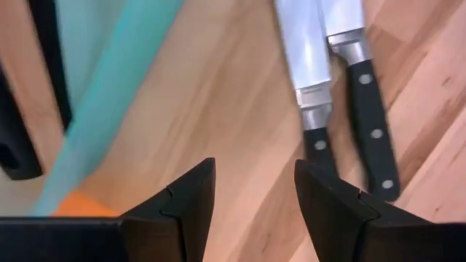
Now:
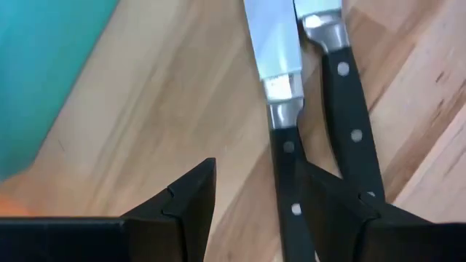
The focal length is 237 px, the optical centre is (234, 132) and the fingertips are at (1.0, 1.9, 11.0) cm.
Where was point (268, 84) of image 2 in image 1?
[300, 94]
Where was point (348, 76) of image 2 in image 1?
[368, 84]
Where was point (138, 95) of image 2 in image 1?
[189, 104]
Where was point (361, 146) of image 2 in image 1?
[379, 142]
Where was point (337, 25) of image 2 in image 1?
[358, 42]
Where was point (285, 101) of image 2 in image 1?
[315, 107]
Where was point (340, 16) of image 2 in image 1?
[361, 33]
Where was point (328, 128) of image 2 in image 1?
[351, 127]
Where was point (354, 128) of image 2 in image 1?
[374, 128]
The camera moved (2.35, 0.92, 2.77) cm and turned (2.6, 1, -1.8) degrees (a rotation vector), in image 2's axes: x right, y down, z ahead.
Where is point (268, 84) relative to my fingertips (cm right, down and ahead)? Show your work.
In image 1: (300, 94)
Lens distortion: small
With the camera's turn undone = (300, 94) rotated by (-2.6, -1, 1.8) degrees = (296, 107)
Shift in x = 296 - 268 = 28 px
Pixels from centre = 296 - 234 = 62 px
Depth = (focal length × move right - pixels from centre × move ahead) / shift = (237 × 2.35 - 62 × 2.77) / 28 = (556.95 - 171.74) / 28 = 385.21 / 28 = 13.8 cm
Right of the camera = (x - centre x) × depth / focal length = (268 - 234) × 13.8 / 237 = 2.0 cm
Down from the camera = (y - centre y) × depth / focal length = (84 - 132) × 13.8 / 237 = -2.8 cm
Offset = (right, down, depth) - fingertips = (2.0, -2.8, 13.8) - (1.0, 1.9, 11.0) = (1.0, -4.7, 2.8) cm
Is that point where the fingertips would close? no
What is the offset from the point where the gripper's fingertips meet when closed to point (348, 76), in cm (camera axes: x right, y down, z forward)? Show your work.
In image 1: (368, 84)
Lens distortion: small
With the camera's turn undone = (368, 84) rotated by (-2.6, -1, 1.8) degrees = (363, 100)
Shift in y = 100 - 76 = 24 px
Pixels from centre = 100 - 132 = -32 px
Depth = (focal length × move down - pixels from centre × move ahead) / shift = (237 × 0.92 - (-32) × 2.77) / 24 = (218.04 - (-88.64)) / 24 = 306.68 / 24 = 12.8 cm
Right of the camera = (x - centre x) × depth / focal length = (348 - 234) × 12.8 / 237 = 6.2 cm
Down from the camera = (y - centre y) × depth / focal length = (76 - 132) × 12.8 / 237 = -3.0 cm
Offset = (right, down, depth) - fingertips = (6.2, -3.0, 12.8) - (1.0, 1.9, 11.0) = (5.2, -4.9, 1.8) cm
Is that point where the fingertips would close? no
